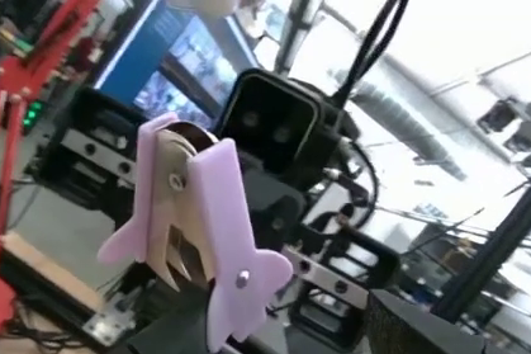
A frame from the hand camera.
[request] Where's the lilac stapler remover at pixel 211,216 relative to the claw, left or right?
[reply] left
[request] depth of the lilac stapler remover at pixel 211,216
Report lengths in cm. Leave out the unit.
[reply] 8.1
